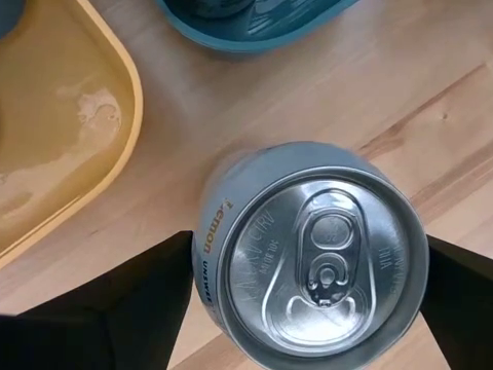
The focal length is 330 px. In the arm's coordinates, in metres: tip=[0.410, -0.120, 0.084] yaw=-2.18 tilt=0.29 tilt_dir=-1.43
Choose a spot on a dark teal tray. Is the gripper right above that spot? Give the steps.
Dark teal tray: pixel (274, 22)
Spot straight below the gripper: (297, 246)
Error right in the picture ≈ 0.012 m (measured parallel to the ground, though from here the point appears left of the landing spot)
Error up in the picture ≈ 0.098 m
Picture right, in the arm's axes = (cos(yaw), sin(yaw)) = (cos(-2.18), sin(-2.18)) = (-0.572, -0.820)
Picture up, in the arm's axes = (-sin(yaw), cos(yaw)) = (0.820, -0.572)
Move = error right × picture right + error up × picture up = 0.012 × (-0.572, -0.820) + 0.098 × (0.820, -0.572) = (0.073, -0.066) m
New position = tip + move = (0.410, -0.120) + (0.073, -0.066) = (0.483, -0.186) m
Distance to move = √(0.073² + (-0.066)²) = 0.098 m
Lined up (within 0.02 m)? 0.098 ≥ 0.02, so no
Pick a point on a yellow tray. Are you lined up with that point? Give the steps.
Yellow tray: pixel (57, 75)
Spot straight below the gripper: (297, 246)
Error right in the picture ≈ -0.100 m
Error up in the picture ≈ 0.067 m
Picture right, in the arm's axes = (cos(yaw), sin(yaw)) = (cos(-2.18), sin(-2.18)) = (-0.572, -0.820)
Picture up, in the arm's axes = (-sin(yaw), cos(yaw)) = (0.820, -0.572)
Move = error right × picture right + error up × picture up = -0.100 × (-0.572, -0.820) + 0.067 × (0.820, -0.572) = (0.112, 0.044) m
New position = tip + move = (0.410, -0.120) + (0.112, 0.044) = (0.522, -0.076) m
Distance to move = √(0.112² + 0.044²) = 0.120 m
Lined up (within 0.02 m)? 0.120 ≥ 0.02, so no
